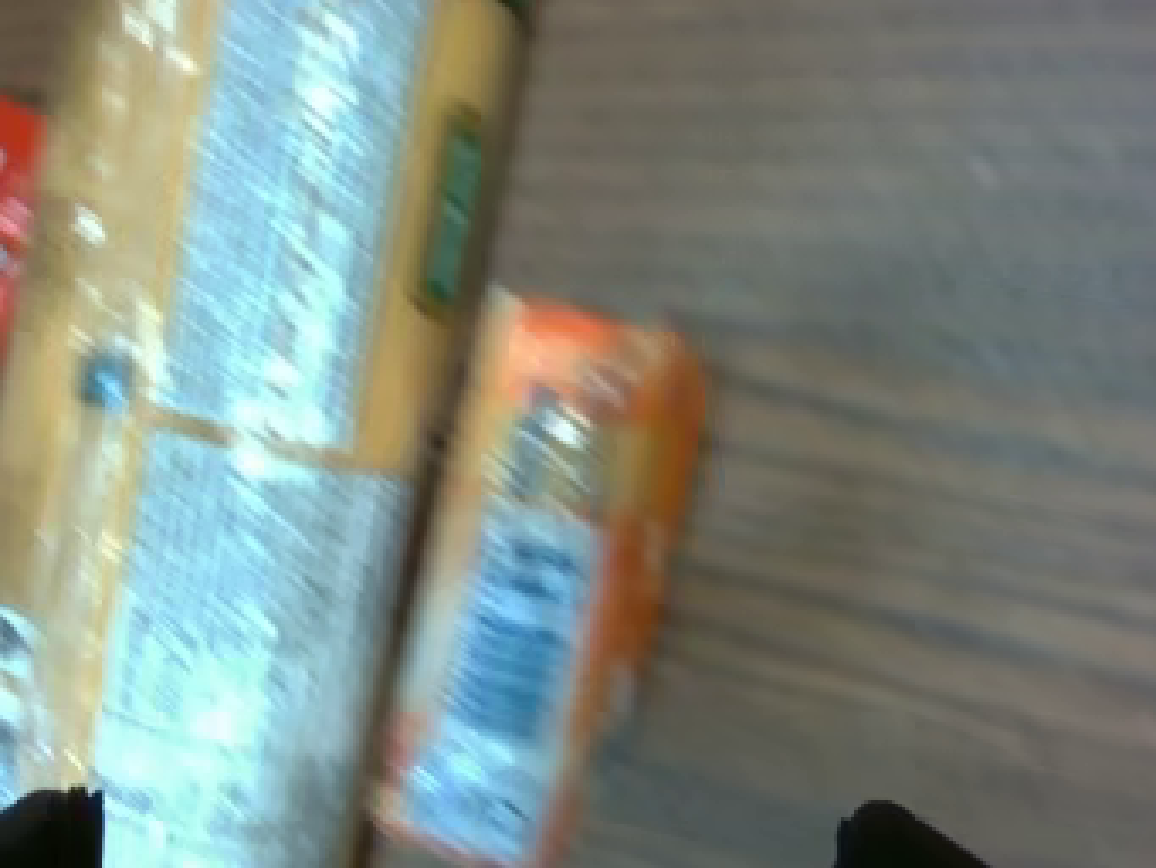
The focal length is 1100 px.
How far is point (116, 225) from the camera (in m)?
0.175
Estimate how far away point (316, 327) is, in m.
0.170
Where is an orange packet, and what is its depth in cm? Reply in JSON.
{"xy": [584, 408], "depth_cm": 13.6}
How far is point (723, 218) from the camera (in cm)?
18.3
